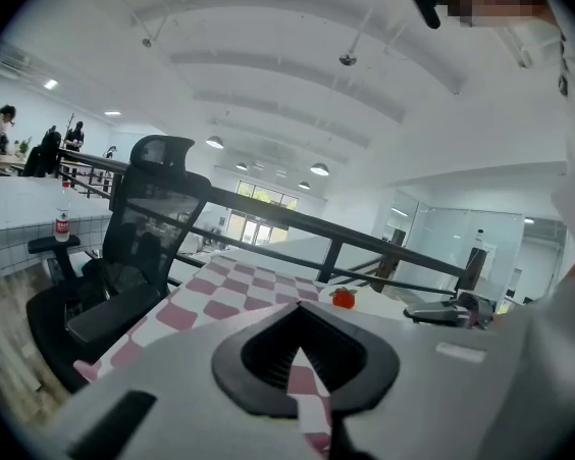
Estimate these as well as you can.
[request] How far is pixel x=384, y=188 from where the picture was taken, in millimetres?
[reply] 3341 mm
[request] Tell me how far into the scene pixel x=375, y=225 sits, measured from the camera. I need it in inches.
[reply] 137.3 in
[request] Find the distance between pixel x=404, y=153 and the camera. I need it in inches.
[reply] 99.9 in
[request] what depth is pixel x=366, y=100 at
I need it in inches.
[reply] 100.3 in
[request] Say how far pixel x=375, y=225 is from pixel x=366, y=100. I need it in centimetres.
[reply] 294.6 cm
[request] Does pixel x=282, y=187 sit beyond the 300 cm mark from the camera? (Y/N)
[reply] Y
